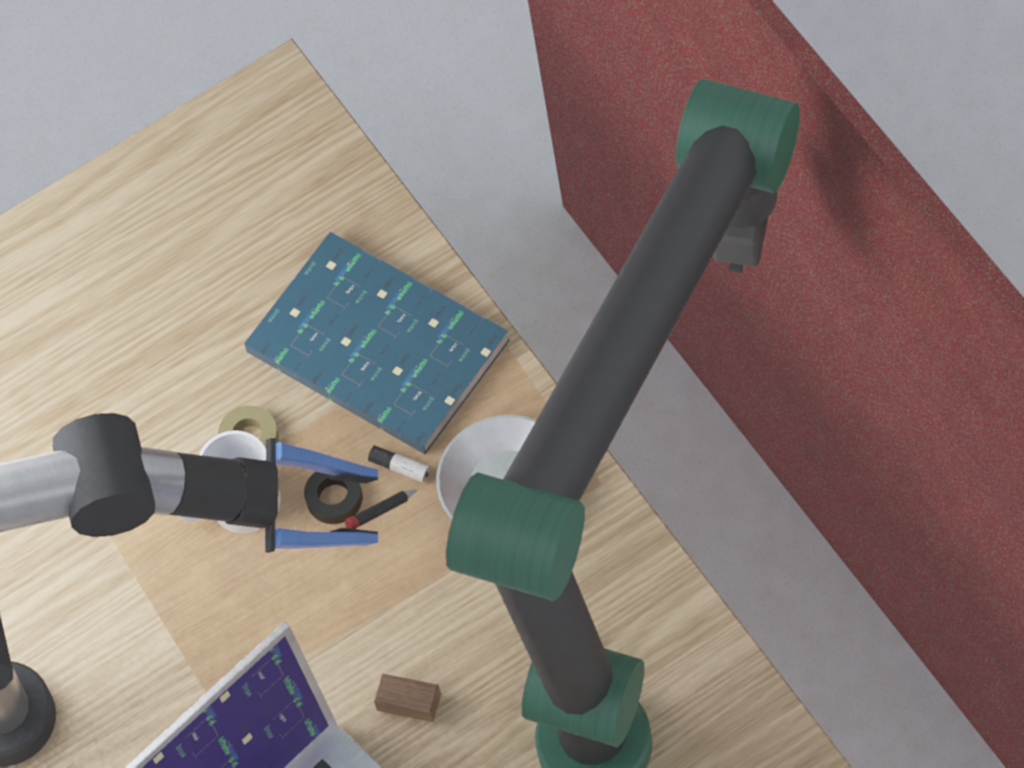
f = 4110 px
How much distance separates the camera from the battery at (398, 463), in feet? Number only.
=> 14.2
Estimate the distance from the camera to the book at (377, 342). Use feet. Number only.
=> 14.4
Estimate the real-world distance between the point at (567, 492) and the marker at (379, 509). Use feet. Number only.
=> 1.6
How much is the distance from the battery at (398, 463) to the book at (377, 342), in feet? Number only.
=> 0.5
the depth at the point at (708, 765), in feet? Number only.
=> 13.6
